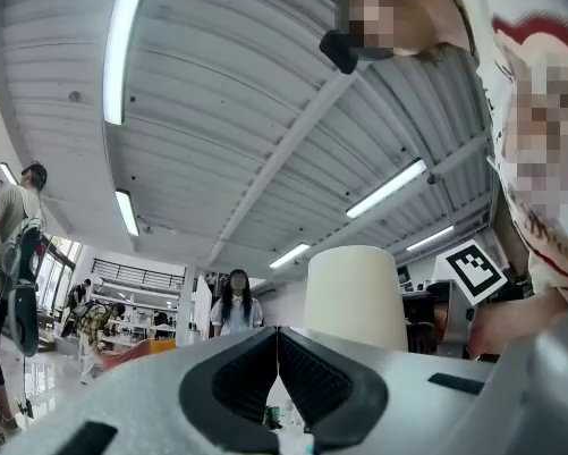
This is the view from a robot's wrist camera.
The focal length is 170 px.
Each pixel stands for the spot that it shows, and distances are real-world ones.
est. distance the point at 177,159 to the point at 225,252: 9.2 feet.
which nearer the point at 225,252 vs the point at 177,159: The point at 177,159.
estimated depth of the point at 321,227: 11.7 feet.
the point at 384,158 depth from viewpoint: 7.1 feet.
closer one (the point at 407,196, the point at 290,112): The point at 290,112.
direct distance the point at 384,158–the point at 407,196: 3.3 feet.
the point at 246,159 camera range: 6.9 feet.
